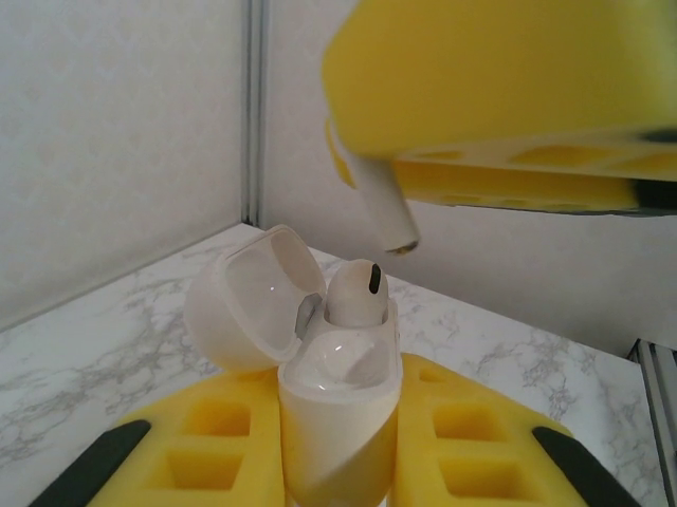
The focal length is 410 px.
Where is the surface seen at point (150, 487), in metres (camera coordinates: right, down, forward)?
(-0.023, 0.029, 0.051)

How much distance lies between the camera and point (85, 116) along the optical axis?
521 millimetres

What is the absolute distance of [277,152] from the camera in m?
0.82

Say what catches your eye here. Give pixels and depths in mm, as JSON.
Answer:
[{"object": "white charging case", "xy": [339, 386], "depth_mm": 68}]

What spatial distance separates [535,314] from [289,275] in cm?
68.6

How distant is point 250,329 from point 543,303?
70.1 centimetres

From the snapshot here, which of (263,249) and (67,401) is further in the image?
(67,401)

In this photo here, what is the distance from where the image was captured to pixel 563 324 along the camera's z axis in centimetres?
66.3

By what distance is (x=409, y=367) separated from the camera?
8.1cm

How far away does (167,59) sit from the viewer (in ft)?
1.97

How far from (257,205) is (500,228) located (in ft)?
1.59

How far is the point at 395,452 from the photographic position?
6.8 centimetres

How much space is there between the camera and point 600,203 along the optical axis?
0.08m

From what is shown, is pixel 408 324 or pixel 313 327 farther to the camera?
pixel 408 324

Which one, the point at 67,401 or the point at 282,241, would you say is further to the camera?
the point at 67,401

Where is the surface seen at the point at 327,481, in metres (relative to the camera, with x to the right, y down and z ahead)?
(-0.001, 0.037, 0.067)

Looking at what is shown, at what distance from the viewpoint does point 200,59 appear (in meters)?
0.66

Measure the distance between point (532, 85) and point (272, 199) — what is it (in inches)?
33.34
